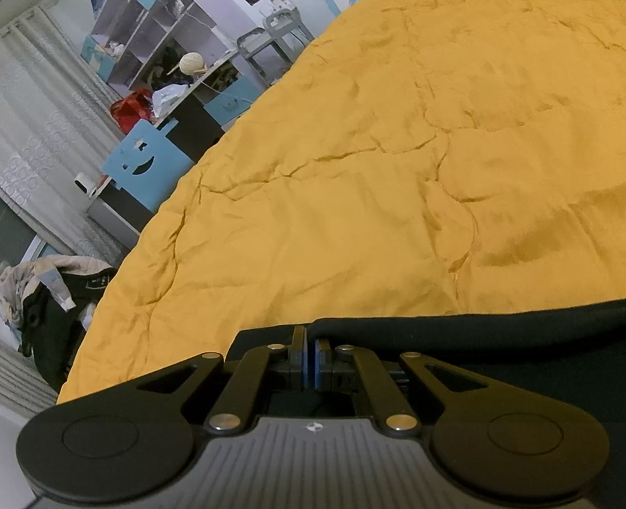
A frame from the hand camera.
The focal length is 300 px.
Pixel (177, 31) or the yellow bedspread @ (352, 194): which one is nearer the camera?
Answer: yellow bedspread @ (352, 194)
Say which is nearer to the lens: pixel (451, 77) or pixel (196, 61).
Answer: pixel (451, 77)
Camera-to-pixel (364, 131) range, in cm? Digits only.
Answer: 33.5
Estimate the camera's range to pixel (318, 200). Measure in cm. Digits only.
Answer: 29.4
Would pixel (549, 409) be farther from the viewpoint than pixel (369, 195)?
Answer: no
Could you work out the distance between the yellow bedspread @ (352, 194) and pixel (318, 200), in cm? Digits only.
Answer: 3.8
What's the spatial distance between pixel (177, 31) and pixel (196, 61), in cm? Digits only.
Answer: 53.2
